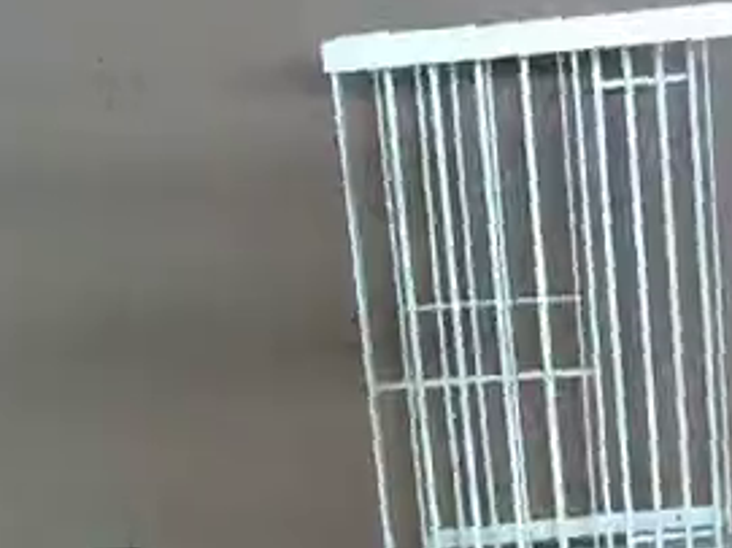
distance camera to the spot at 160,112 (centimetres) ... 60.3
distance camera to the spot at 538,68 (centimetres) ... 56.7
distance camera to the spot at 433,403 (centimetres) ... 62.1
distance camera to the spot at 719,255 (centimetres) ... 57.9
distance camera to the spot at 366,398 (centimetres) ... 62.6
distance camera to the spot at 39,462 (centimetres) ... 66.1
